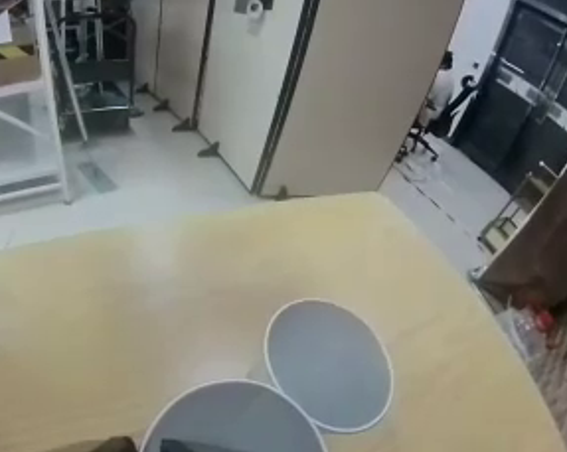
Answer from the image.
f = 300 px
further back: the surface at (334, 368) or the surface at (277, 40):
surface at (277, 40)
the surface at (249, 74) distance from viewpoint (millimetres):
1662
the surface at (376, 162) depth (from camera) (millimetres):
2054
